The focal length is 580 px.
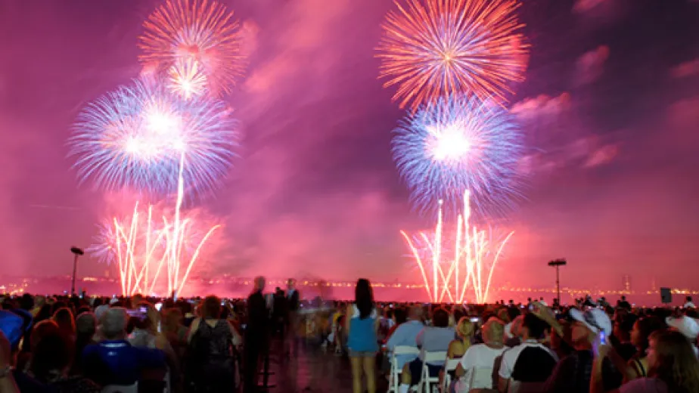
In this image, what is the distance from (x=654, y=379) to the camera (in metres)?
4.16

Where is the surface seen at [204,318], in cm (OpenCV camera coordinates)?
(-179, 151, 712)

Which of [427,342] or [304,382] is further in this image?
[304,382]

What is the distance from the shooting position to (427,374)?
8.70 meters

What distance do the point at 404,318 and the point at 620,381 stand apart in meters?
6.24

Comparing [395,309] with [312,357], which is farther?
[312,357]

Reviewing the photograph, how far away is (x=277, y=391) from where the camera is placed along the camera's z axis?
1122 centimetres

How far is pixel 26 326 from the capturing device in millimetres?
7504

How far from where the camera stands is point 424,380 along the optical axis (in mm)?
8820

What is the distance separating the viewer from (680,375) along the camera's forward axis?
4.16 metres

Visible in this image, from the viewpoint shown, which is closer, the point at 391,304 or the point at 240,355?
the point at 240,355

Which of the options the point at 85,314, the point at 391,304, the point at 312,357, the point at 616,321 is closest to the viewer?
the point at 85,314

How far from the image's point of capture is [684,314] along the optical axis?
12.7m

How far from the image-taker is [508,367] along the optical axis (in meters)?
6.07

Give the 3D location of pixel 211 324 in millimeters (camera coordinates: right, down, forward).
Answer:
(-1670, 1551, 6996)

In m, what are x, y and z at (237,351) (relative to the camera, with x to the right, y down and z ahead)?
(-1.48, 2.05, 7.65)

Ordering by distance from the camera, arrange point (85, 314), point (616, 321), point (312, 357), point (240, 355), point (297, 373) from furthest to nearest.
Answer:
point (312, 357) > point (297, 373) > point (616, 321) > point (240, 355) > point (85, 314)

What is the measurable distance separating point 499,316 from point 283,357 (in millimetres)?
8427

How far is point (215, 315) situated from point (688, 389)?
512 centimetres

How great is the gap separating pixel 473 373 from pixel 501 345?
1.69 feet

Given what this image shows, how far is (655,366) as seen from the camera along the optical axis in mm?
4289

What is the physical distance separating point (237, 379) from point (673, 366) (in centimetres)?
558

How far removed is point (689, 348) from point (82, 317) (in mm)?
6024
